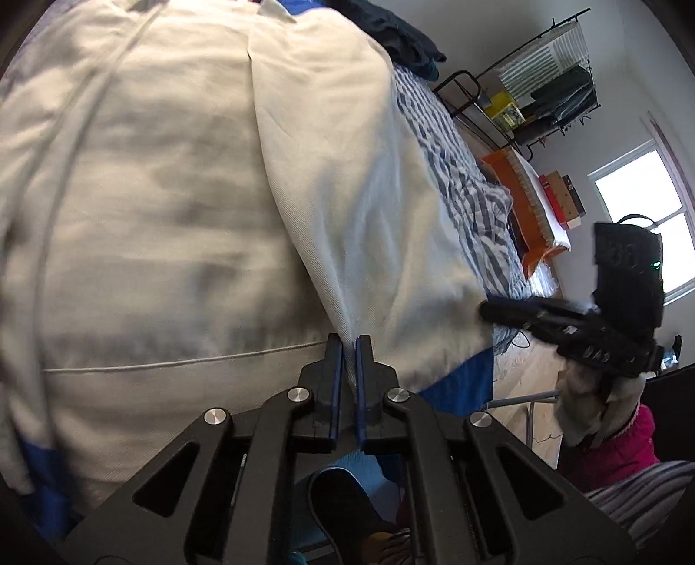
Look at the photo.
I'd like the distance from the camera to pixel (287, 439). (Unit: meters) Leave out the unit. Answer: 0.057
Hey, which is nearer the camera, pixel (197, 170) or pixel (365, 201)? Answer: pixel (197, 170)
From this vantage point, how far off is pixel (281, 231)? (Unit: meters) Leave out the unit. Answer: 0.133
If you measured straight from pixel (368, 257) to pixel (281, 231) with a ruler, what would you get? (Unit: meters) Leave out the unit. Answer: 0.047
Does pixel (271, 169) lie beyond 0.32 metres of the camera? True or false? Answer: False.
